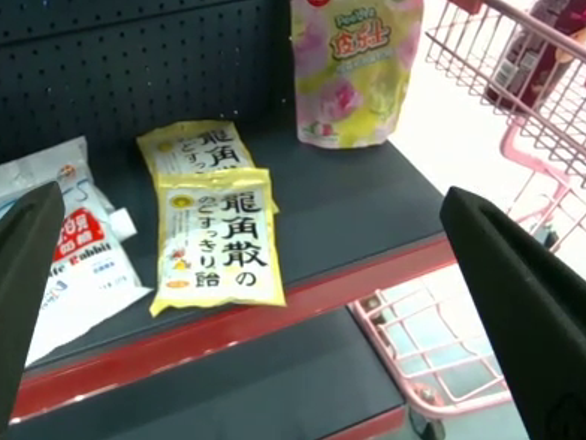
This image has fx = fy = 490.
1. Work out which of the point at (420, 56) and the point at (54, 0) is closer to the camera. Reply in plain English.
Looking at the point at (420, 56) and the point at (54, 0), the camera sits closer to the point at (54, 0).
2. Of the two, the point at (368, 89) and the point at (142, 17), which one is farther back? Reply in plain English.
Out of the point at (368, 89) and the point at (142, 17), the one further from the camera is the point at (368, 89).
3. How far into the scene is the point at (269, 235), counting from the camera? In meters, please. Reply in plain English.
From the look of it, the point at (269, 235) is 0.515m from the camera.
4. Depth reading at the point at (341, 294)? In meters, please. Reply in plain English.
The point at (341, 294) is at a depth of 0.546m.
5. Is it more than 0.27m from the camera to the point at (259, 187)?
yes
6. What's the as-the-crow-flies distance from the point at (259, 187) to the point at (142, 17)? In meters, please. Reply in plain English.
The direct distance between the point at (259, 187) and the point at (142, 17) works out to 0.232m.
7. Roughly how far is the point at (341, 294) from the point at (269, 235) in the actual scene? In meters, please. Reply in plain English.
Measured in 3D, the distance from the point at (341, 294) to the point at (269, 235) is 0.104m.
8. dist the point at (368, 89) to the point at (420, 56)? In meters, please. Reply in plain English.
In the real scene, the point at (368, 89) and the point at (420, 56) are separated by 0.109m, point to point.
